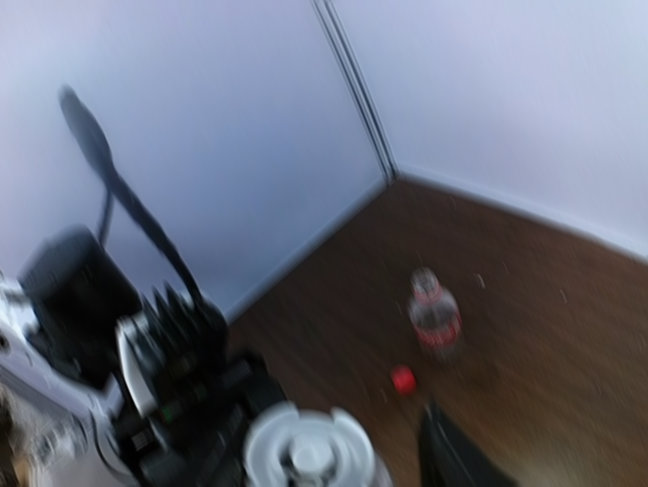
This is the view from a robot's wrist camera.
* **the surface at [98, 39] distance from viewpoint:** 0.427 metres.
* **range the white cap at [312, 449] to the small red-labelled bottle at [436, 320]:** 0.312 metres.
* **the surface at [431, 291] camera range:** 0.366 metres.
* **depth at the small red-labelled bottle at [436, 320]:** 0.385 metres.
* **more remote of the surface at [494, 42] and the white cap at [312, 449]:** The surface at [494, 42].
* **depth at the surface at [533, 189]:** 0.552 metres.
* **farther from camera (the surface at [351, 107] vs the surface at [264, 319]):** The surface at [351, 107].
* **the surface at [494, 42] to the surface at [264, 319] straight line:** 0.635 metres.
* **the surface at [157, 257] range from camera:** 0.621 metres.
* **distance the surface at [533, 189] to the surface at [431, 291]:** 0.357 metres.
